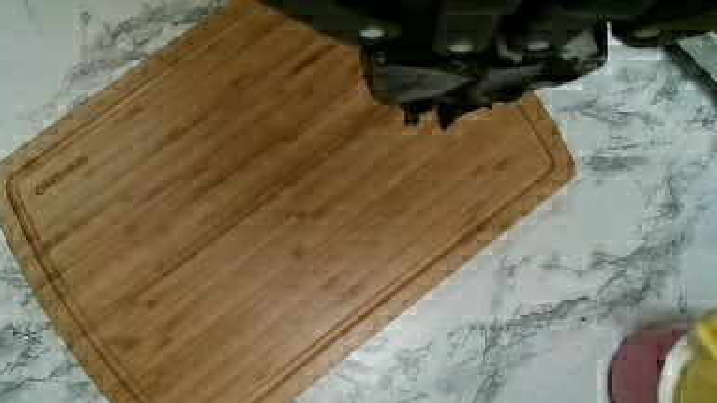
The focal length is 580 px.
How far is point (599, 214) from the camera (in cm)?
48.4
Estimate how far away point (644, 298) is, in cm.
47.5
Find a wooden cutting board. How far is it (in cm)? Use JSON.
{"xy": [270, 225], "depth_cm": 46.2}
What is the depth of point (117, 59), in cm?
50.5
